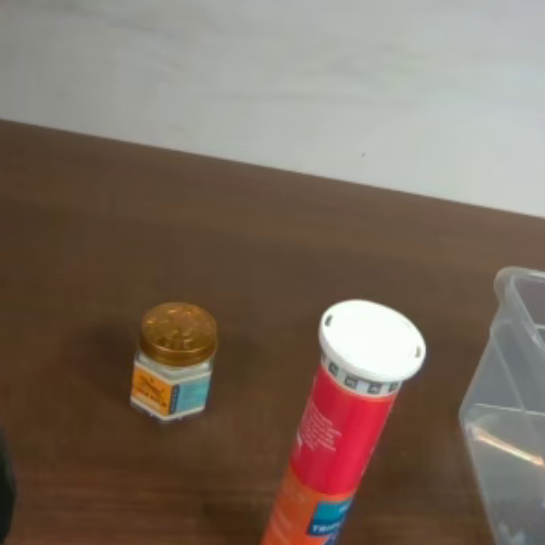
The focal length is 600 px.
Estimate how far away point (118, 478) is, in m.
0.281
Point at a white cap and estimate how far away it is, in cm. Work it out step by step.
Location: (369, 340)
Edges: (321, 324), (422, 358)
Apparent span = √((422 - 321)² + (358 - 324)²) = 107 px
Real span ≈ 3.2 cm
Depth = focal length · real span / apparent span = 600 · 3.2 / 107 = 17.9 cm
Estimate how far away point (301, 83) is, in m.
0.592
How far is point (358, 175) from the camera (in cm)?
64.6
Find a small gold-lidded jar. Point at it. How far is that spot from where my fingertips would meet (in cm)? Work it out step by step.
Where the fingertips would meet: at (297, 452), depth ≈ 9.5 cm
Small gold-lidded jar: at (178, 325), depth ≈ 30.0 cm
Ahead = object depth - fingertip depth = 30.0 - 9.5 = 20.5 cm
Right of the fingertips ≈ -6.2 cm
Down from the fingertips ≈ 0.9 cm
Distance = √(ahead² + right² + down²) = √(20.5² + (-6.2)² + 0.9²) = 21.4 cm
